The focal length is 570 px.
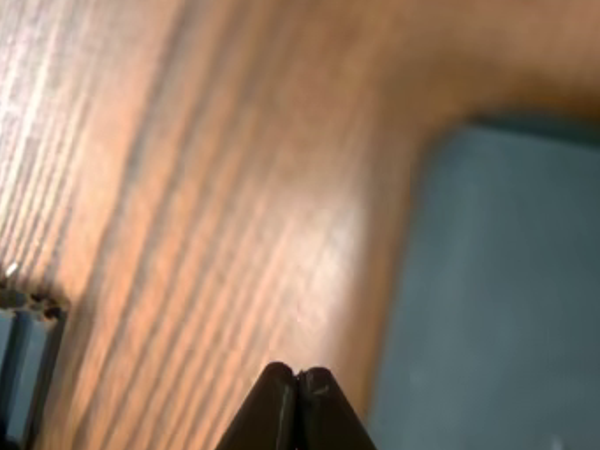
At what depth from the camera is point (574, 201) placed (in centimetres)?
21.6

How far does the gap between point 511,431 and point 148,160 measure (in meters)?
0.183

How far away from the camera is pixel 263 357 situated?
23.3 cm

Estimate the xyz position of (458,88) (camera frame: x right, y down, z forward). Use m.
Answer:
(0.058, -0.050, 0.205)

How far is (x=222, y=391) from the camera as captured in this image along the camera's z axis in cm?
23.6

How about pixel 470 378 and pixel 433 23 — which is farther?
pixel 470 378

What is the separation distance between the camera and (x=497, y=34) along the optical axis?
0.201m

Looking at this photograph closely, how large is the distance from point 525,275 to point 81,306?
0.571 feet

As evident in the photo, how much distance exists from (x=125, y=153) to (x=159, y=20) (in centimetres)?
5.0

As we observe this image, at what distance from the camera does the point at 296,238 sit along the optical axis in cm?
22.0

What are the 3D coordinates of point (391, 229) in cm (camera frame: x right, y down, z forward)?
(3.5, 0.1, 21.9)

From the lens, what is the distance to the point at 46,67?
0.202 meters

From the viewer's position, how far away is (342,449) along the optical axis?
0.220 ft

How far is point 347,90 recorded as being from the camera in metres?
0.205

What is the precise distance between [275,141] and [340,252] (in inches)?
1.94

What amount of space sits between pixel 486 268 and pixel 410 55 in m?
0.087

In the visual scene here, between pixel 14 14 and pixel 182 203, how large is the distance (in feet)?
0.292

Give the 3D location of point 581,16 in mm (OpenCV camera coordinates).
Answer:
(101, -75, 199)

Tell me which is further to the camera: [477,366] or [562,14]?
[477,366]

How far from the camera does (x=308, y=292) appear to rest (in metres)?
0.226
